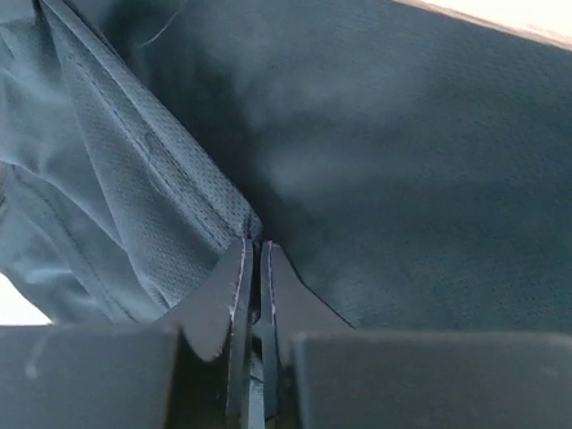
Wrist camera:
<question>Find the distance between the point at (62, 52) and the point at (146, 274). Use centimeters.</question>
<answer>The distance separating the point at (62, 52) and the point at (146, 274) is roughly 8.0 cm.</answer>
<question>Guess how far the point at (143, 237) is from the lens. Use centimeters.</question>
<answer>From the viewpoint of this photo, the point at (143, 237) is 17.0 cm away.</answer>
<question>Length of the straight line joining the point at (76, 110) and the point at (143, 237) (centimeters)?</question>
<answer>As the crow flies, the point at (76, 110) to the point at (143, 237) is 5.0 cm.</answer>
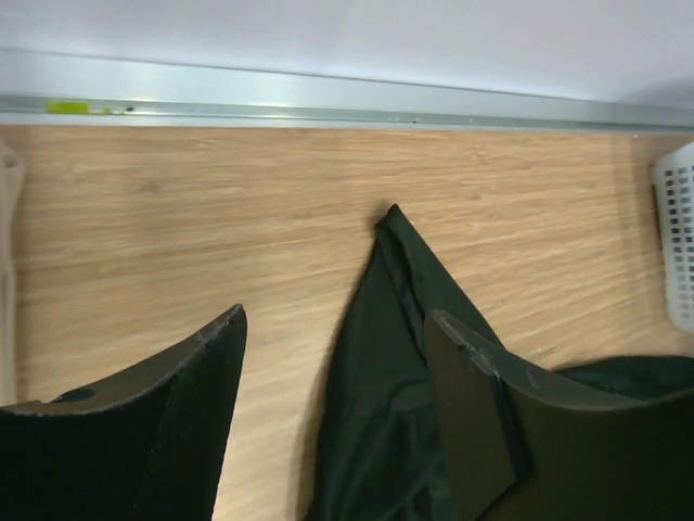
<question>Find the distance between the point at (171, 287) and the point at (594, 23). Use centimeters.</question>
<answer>The distance separating the point at (171, 287) and the point at (594, 23) is roughly 28.8 cm.</answer>
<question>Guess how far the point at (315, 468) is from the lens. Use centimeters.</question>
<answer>From the viewpoint of this photo, the point at (315, 468) is 25.2 cm away.</answer>
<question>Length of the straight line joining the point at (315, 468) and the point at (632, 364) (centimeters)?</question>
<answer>As the crow flies, the point at (315, 468) to the point at (632, 364) is 35.5 cm.</answer>
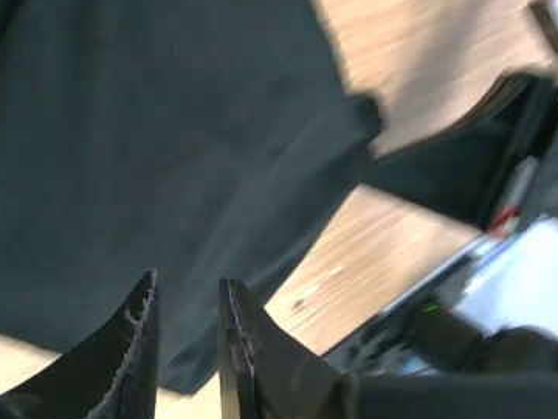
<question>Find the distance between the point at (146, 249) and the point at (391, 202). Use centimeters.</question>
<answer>The distance separating the point at (146, 249) and the point at (391, 202) is roughly 26.4 cm.</answer>
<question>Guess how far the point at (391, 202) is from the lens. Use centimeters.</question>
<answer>From the viewpoint of this photo, the point at (391, 202) is 47.0 cm away.</answer>
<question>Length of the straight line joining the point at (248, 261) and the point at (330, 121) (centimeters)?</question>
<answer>As the crow flies, the point at (248, 261) to the point at (330, 121) is 8.8 cm.</answer>
